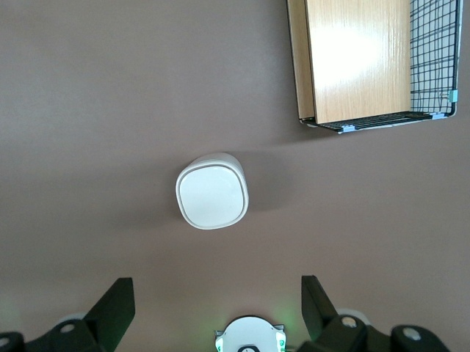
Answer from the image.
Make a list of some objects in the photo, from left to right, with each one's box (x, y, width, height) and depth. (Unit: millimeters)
white plastic container: [176, 153, 73, 77]; 531 mm
wooden board: [287, 0, 27, 119]; 556 mm
black wire basket: [303, 0, 160, 133]; 402 mm
wooden board: [306, 0, 105, 123]; 448 mm

